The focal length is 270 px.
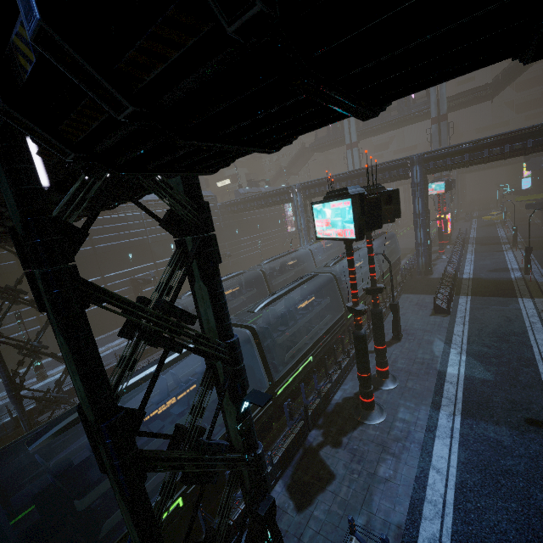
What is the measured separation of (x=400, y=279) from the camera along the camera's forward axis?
31.4 metres

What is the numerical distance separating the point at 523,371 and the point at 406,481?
862 cm

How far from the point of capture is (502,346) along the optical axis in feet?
48.6

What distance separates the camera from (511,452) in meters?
9.20

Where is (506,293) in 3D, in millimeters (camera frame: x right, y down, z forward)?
(18306, 1682, 21109)

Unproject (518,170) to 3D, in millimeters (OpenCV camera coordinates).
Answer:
(63993, -26014, 70250)

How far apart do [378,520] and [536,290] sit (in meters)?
21.9

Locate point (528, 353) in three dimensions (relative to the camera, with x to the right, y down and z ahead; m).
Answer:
(13.15, 4.19, 13.91)

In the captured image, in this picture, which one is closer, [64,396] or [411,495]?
[411,495]

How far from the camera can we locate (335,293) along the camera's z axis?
1778cm

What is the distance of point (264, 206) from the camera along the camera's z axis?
38875mm

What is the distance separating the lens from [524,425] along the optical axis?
1007cm

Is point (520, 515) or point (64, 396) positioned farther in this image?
point (64, 396)

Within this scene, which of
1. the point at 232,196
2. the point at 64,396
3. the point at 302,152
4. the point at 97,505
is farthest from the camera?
the point at 232,196

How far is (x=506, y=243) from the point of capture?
3506cm

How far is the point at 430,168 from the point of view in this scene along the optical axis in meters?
25.5

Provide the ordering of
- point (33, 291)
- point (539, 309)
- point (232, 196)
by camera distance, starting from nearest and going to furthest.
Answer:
point (33, 291) < point (539, 309) < point (232, 196)

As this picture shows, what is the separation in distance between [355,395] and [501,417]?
555cm

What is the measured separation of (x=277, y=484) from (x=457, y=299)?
19.5 m

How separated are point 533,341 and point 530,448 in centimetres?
807

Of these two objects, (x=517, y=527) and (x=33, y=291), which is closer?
(x=33, y=291)

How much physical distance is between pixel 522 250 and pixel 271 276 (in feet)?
97.7

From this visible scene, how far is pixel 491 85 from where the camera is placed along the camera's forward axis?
128 feet
